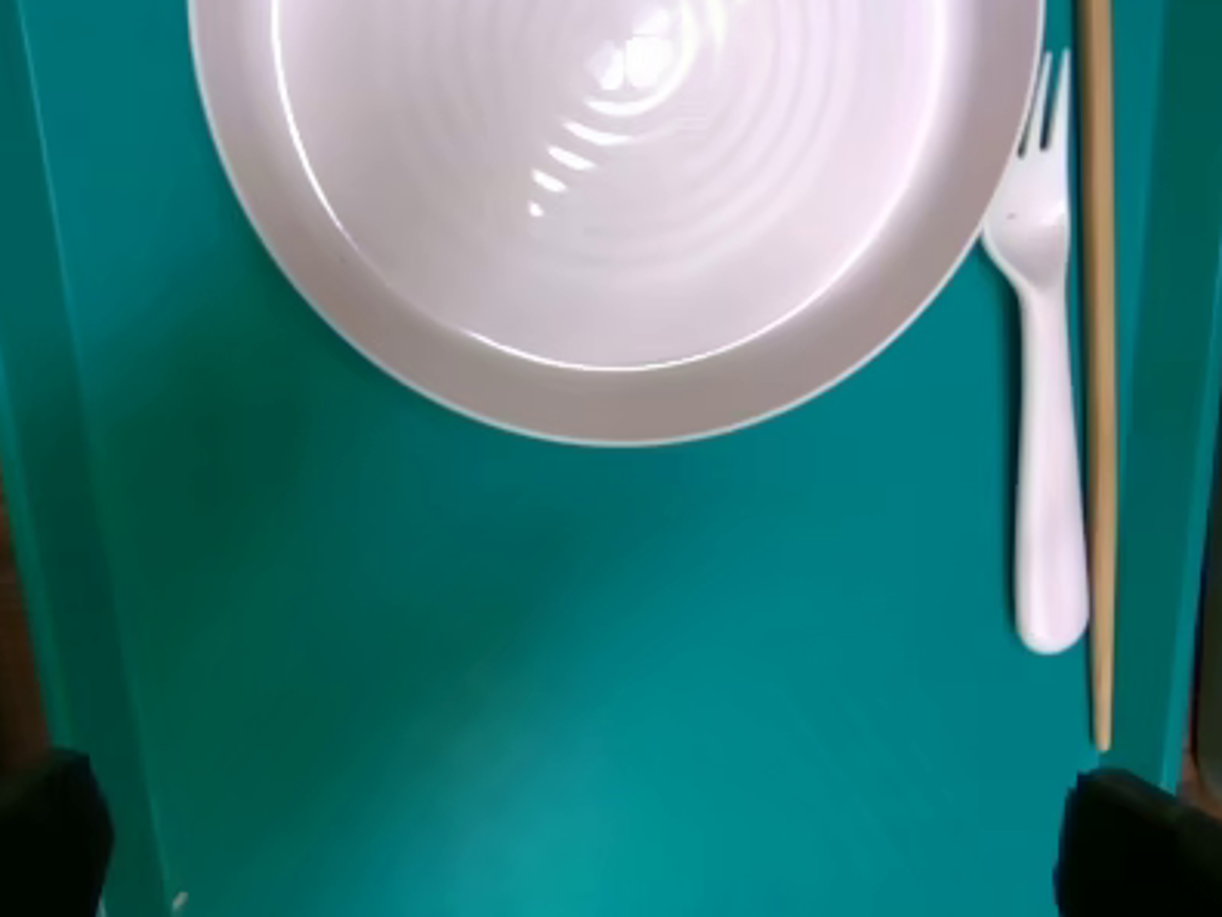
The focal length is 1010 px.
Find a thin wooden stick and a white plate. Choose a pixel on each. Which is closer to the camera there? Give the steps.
Thin wooden stick: at (1109, 597), depth ≈ 28.3 cm
White plate: at (615, 118), depth ≈ 23.6 cm
Compare the depths: 23.6 < 28.3
Closer: white plate
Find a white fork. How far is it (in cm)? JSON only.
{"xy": [1026, 230], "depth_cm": 25.2}
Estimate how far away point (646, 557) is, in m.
0.27
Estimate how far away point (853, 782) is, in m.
0.29
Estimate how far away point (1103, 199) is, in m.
0.25
